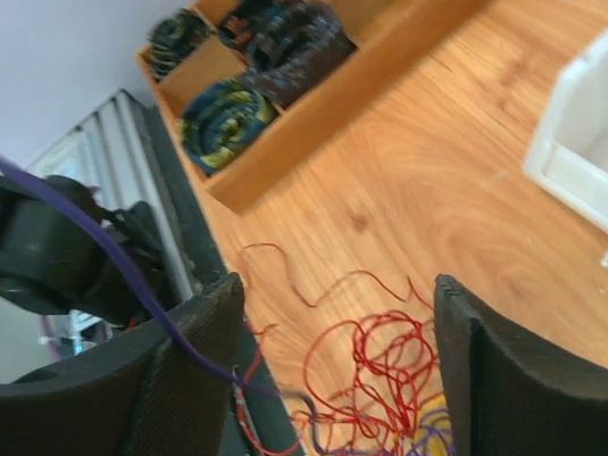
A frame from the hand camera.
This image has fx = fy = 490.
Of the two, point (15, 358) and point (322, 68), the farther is point (15, 358).
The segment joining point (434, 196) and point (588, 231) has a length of 10.7 centimeters.
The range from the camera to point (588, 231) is 28.6 centimeters.
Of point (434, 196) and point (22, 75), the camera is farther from point (22, 75).
